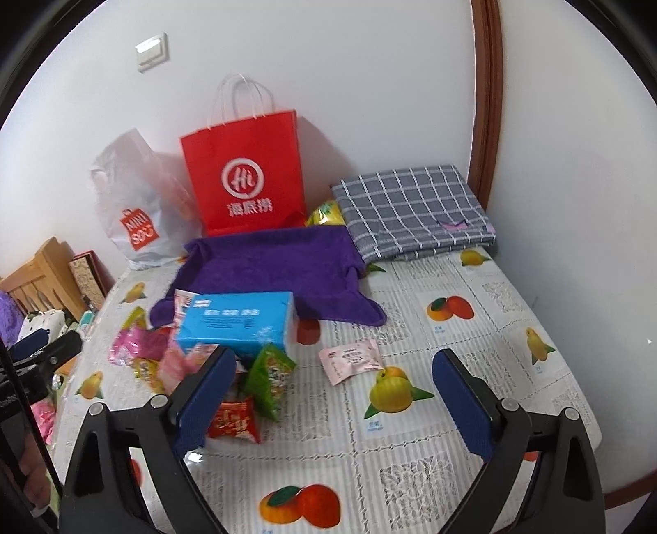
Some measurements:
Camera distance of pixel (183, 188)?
49.0 centimetres

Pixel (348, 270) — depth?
41.4 centimetres

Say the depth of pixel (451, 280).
41.9 centimetres

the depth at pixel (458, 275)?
42.9 centimetres

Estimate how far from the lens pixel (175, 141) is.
45.1 centimetres

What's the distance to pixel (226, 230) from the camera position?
51.3 centimetres

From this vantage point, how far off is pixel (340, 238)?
48.5 centimetres

